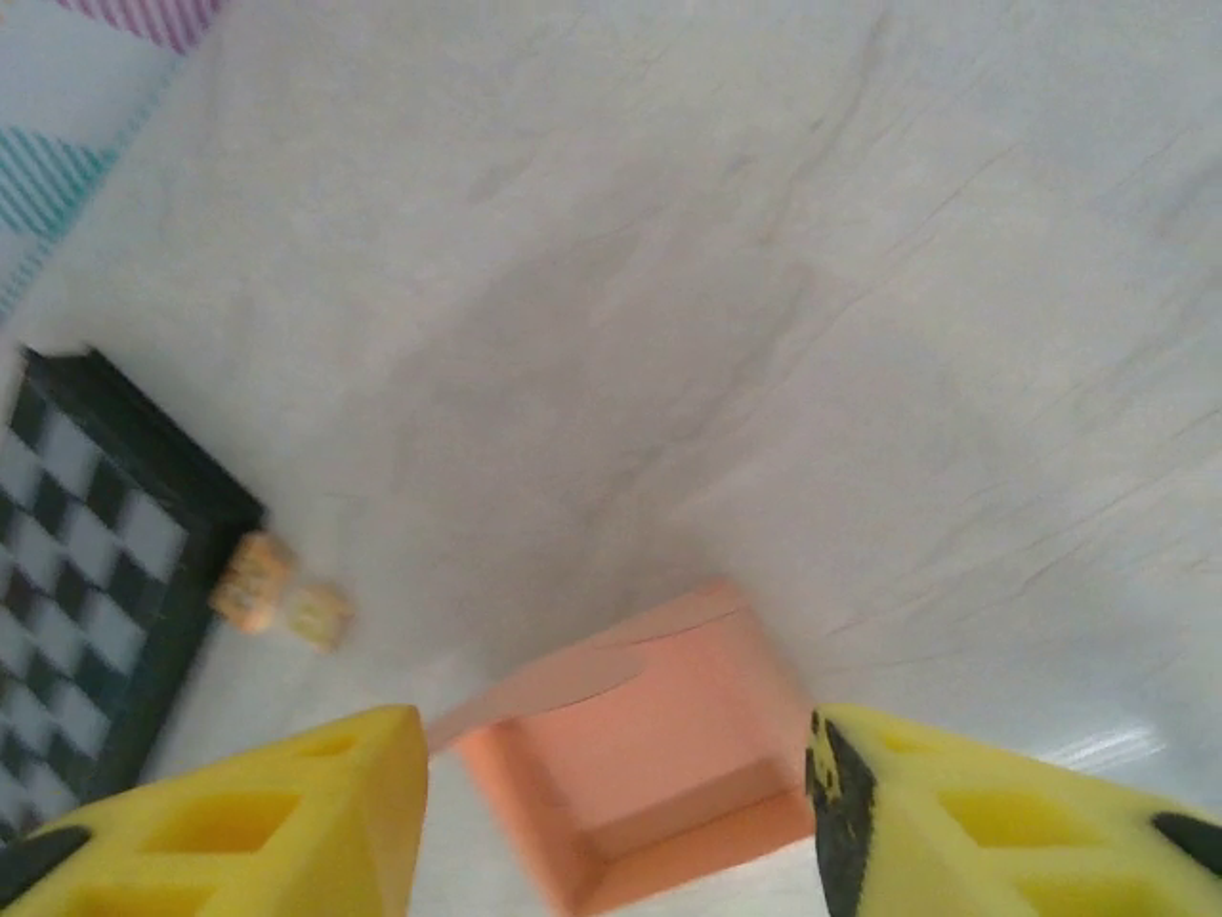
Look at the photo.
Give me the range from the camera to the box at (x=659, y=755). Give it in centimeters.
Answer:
around 36.4 centimeters
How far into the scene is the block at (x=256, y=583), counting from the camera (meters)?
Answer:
around 0.439 meters
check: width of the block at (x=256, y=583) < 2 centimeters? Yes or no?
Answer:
no
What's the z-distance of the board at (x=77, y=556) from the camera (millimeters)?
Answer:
around 462 millimeters
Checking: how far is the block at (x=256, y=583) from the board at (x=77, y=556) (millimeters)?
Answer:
around 126 millimeters
